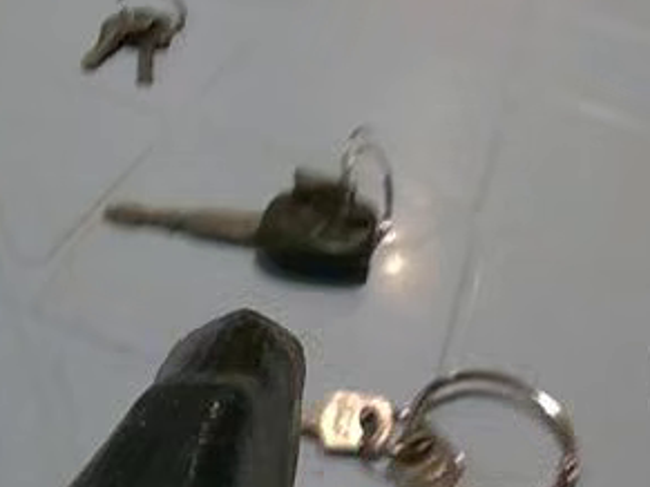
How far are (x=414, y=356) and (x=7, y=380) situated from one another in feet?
0.338

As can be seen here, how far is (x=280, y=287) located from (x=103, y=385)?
0.201 feet

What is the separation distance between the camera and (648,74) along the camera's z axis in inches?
17.51

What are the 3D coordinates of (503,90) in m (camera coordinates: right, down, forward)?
(0.080, -0.068, 0.405)

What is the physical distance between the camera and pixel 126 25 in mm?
395

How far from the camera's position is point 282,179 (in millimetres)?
318

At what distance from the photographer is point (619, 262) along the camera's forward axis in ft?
0.987

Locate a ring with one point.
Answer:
(566, 454)

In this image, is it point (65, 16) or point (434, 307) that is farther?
point (65, 16)

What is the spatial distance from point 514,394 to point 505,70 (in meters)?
0.221

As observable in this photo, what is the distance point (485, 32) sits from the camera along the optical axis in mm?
459

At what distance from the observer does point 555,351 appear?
257 millimetres

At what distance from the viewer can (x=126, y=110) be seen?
0.346m

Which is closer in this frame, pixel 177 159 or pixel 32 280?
pixel 32 280

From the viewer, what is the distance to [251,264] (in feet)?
0.907

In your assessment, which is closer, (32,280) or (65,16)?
(32,280)

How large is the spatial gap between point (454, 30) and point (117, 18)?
160 millimetres

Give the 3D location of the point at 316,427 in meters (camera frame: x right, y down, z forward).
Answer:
(-0.002, 0.045, 0.222)
